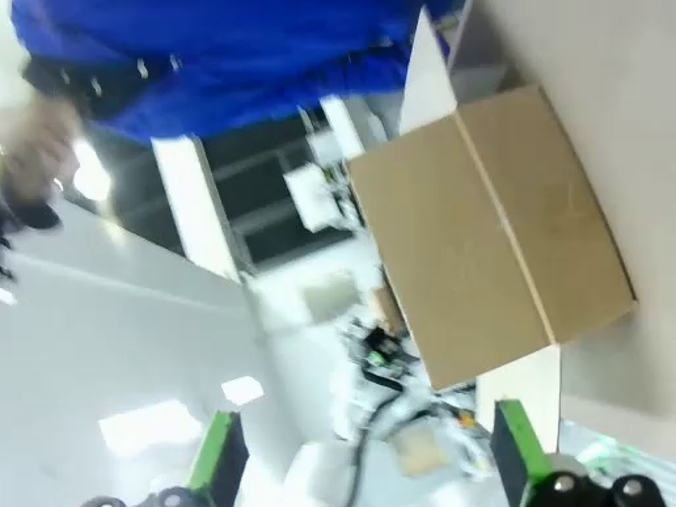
> So how far away from us is the point at (510, 371) in this picture (centimetres)? Answer in a sentence.
The depth is 56.1cm.
> So how far away from us is the point at (552, 312) in this picture (centimetres)? Answer in a sentence.
The depth is 39.9cm.
> So how far away from us is the point at (549, 68) in this picture (centimetres)? Answer in a sentence.
The depth is 41.1cm.
> So how far away from us is the point at (267, 219) in this picture (centimetres)? Answer in a sentence.
The depth is 625.7cm.
> So how far away from us is the point at (160, 199) in this picture (centimetres)? Answer in a sentence.
The depth is 555.8cm.
> So how far away from us is the point at (587, 205) in this picture (centimetres)? Answer in a sentence.
The depth is 41.7cm.
> What depth would a depth sensor at the camera report for the point at (453, 161) (centimetres)? Tell me briefly.
Close to 44.6cm.
